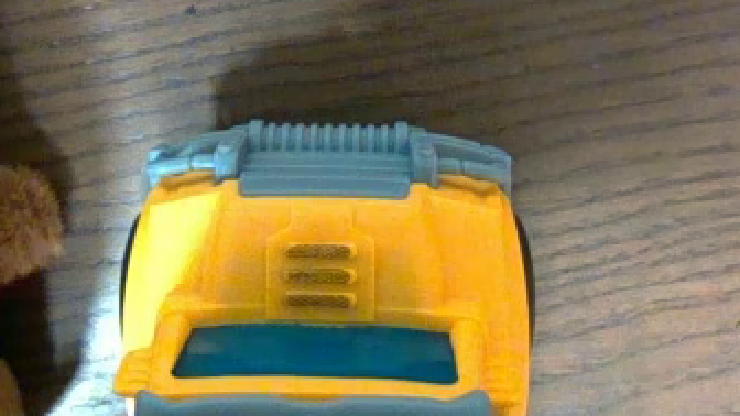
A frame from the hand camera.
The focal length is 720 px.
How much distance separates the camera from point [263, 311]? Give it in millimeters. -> 87
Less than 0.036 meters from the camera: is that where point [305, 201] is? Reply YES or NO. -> NO.
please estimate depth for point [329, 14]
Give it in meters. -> 0.125
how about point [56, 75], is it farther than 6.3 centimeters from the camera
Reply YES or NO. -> YES.
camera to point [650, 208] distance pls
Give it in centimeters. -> 13.8
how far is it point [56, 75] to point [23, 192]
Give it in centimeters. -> 2.2
